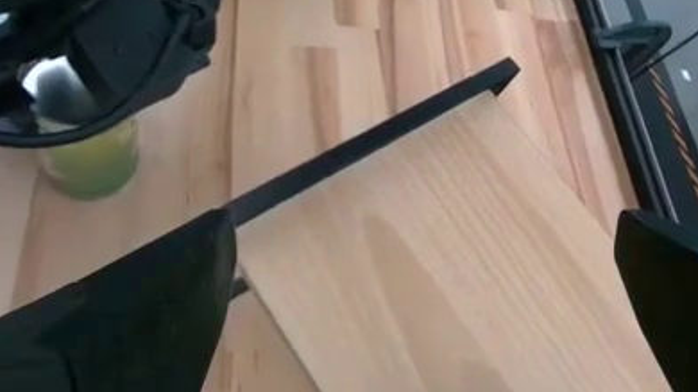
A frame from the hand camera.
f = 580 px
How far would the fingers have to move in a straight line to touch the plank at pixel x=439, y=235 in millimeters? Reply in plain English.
221mm in a straight line.

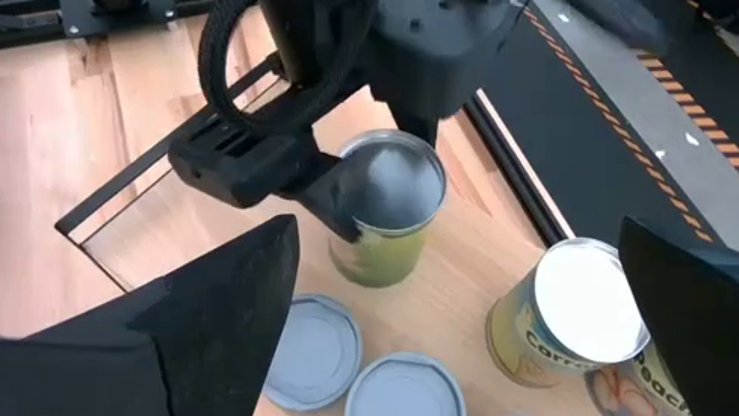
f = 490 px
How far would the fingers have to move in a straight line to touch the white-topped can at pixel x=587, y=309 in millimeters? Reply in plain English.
186mm in a straight line.

